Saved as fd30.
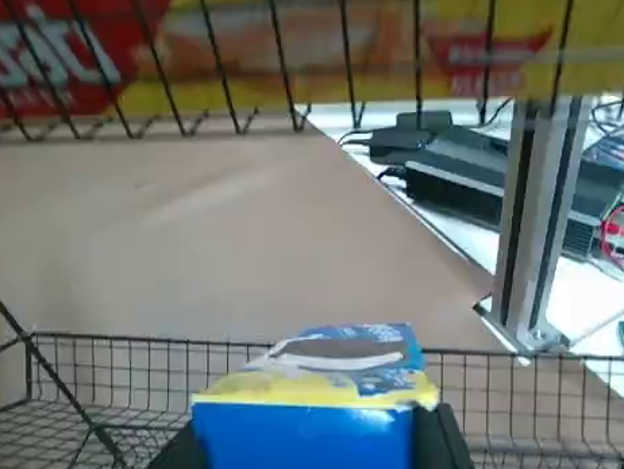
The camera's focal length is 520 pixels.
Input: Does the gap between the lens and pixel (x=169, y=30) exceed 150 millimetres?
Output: no
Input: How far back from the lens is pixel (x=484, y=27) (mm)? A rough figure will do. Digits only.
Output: 96
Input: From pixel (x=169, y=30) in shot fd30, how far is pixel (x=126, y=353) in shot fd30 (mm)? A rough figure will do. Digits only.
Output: 500
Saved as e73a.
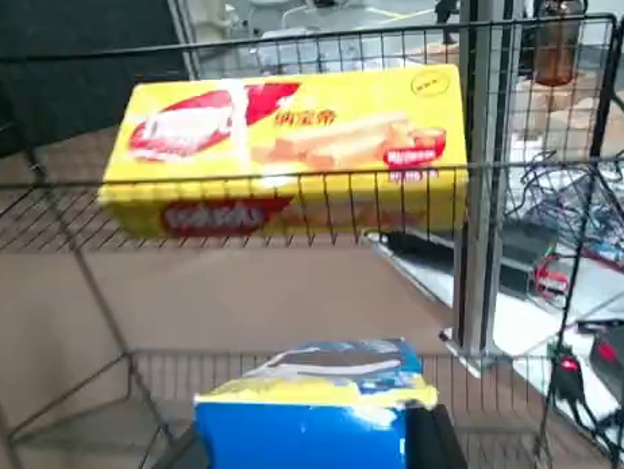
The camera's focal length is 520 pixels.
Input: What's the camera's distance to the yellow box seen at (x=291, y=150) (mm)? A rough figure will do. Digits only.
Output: 286
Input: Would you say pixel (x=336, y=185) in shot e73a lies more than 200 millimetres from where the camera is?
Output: yes
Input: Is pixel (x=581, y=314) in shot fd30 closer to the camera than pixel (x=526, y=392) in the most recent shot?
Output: yes
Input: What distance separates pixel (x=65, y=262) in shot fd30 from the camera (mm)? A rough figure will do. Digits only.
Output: 688
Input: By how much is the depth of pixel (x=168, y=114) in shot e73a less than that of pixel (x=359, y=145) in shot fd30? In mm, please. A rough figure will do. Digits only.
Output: 501
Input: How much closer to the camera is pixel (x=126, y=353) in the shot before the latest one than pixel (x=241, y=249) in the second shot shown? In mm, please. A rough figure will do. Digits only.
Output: 384
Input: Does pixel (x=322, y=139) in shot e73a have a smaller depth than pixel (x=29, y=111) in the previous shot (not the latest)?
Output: no
